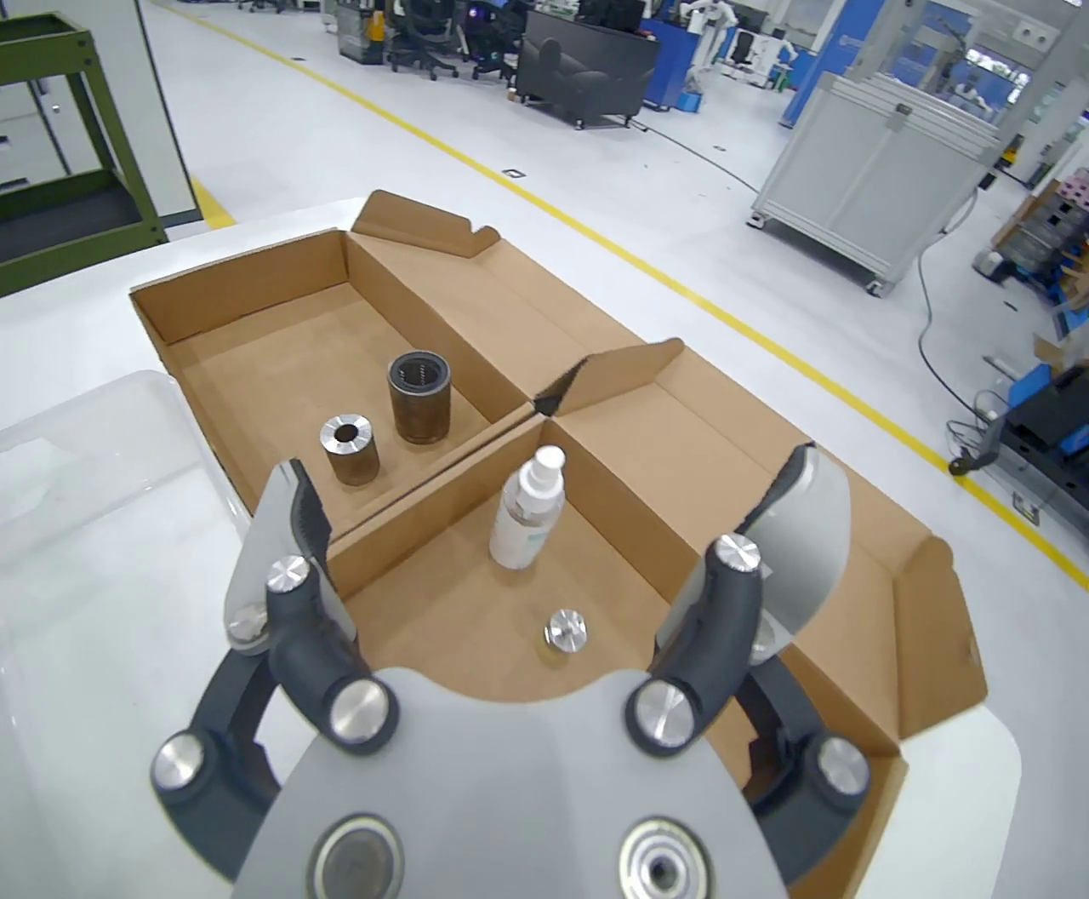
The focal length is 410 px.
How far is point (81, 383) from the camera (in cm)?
36.5
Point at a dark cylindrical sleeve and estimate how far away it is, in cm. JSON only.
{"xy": [417, 395], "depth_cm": 32.3}
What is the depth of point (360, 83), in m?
2.894
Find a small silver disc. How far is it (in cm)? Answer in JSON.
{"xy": [567, 632], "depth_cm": 25.6}
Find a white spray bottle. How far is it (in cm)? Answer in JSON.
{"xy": [527, 515], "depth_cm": 25.0}
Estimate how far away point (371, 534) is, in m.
0.261
